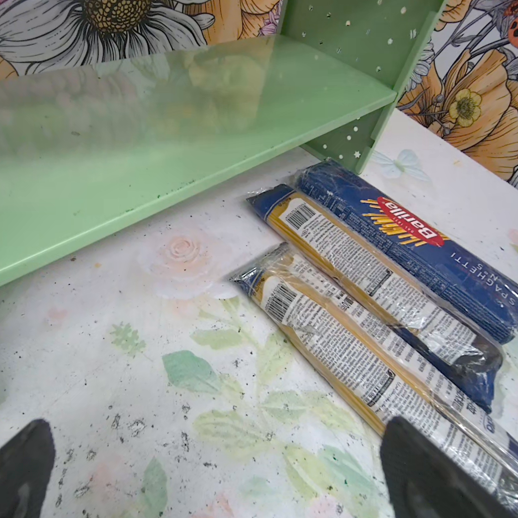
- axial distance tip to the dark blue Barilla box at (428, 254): 25.7 cm
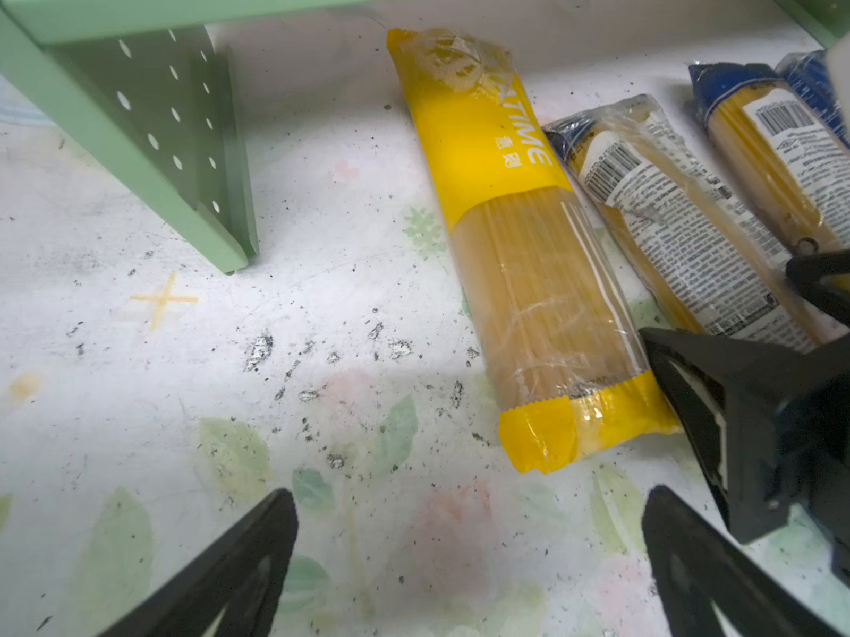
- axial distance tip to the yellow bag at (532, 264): 10.4 cm
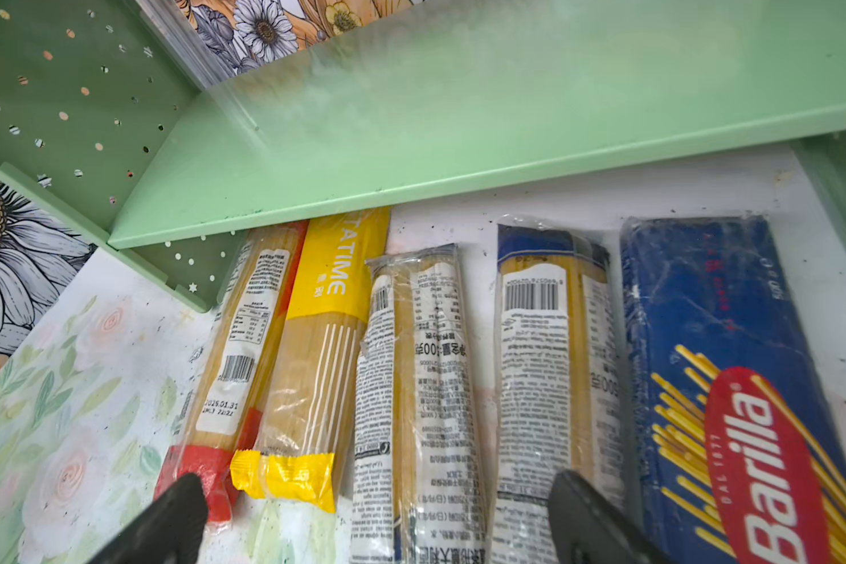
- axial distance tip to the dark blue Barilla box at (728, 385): 6.9 cm
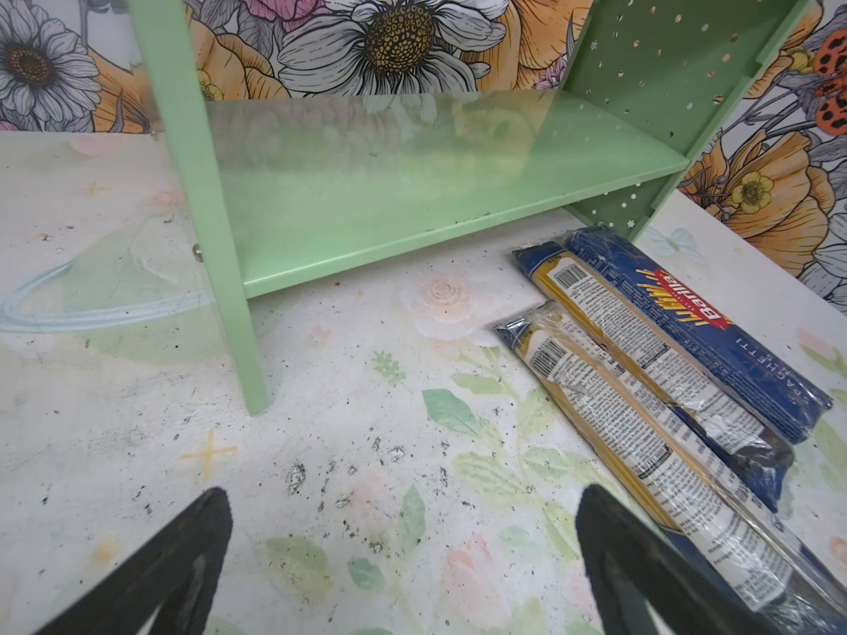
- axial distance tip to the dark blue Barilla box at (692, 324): 24.9 cm
